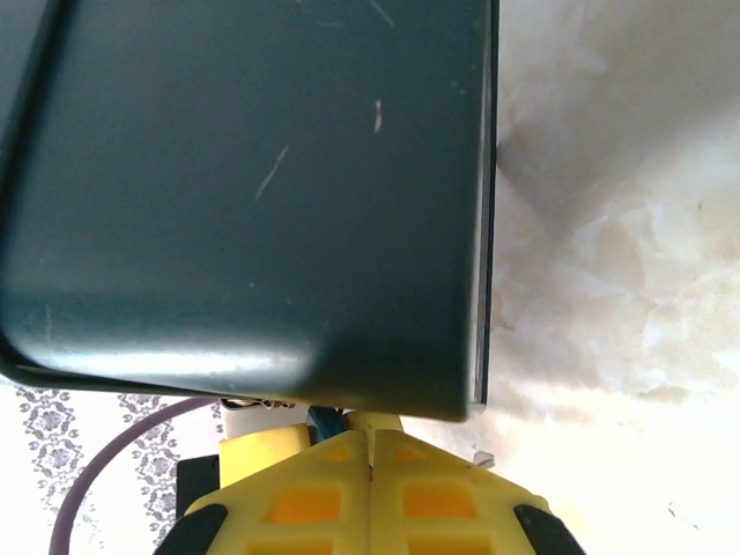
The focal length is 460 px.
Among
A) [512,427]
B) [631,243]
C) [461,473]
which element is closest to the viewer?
[461,473]

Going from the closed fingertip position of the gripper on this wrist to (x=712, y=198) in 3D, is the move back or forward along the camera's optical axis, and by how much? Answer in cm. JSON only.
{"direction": "forward", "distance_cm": 3.3}

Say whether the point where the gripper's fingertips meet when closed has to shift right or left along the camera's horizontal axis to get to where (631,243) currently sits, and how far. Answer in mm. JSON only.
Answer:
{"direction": "right", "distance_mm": 90}

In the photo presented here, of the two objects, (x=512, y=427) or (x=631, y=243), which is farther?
(x=512, y=427)

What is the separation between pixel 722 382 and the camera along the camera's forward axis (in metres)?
0.137

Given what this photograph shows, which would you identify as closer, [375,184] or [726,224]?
[375,184]

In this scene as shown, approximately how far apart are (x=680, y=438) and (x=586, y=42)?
141 mm

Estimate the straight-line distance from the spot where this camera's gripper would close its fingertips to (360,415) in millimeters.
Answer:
31

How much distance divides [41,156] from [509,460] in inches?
11.57

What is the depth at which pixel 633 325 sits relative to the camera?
16.5cm

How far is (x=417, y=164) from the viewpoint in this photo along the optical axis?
0.052m

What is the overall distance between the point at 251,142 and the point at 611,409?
0.188m

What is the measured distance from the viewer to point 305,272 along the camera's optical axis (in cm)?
5.2

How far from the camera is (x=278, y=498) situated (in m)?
0.070

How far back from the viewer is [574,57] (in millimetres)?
160

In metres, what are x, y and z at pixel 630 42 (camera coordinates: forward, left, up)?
(0.138, -0.080, 0.074)

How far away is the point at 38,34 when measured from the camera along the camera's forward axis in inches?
2.39

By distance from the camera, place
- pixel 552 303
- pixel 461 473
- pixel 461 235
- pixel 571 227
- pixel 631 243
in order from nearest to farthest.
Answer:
pixel 461 235
pixel 461 473
pixel 631 243
pixel 571 227
pixel 552 303

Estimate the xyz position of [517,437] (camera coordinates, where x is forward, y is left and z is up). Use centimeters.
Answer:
(27.0, -8.8, -9.2)

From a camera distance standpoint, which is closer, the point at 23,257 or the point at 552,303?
the point at 23,257

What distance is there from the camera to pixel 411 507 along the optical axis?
2.84 inches

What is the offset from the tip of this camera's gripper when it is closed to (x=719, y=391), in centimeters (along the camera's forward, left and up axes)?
(4.6, -10.7, 0.2)

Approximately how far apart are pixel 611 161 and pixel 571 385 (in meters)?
0.104

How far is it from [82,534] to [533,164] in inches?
33.28

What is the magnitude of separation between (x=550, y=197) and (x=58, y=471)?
2.694 ft

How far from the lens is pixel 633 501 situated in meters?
0.187

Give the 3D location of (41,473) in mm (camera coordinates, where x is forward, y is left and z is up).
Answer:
(690, 505, -293)
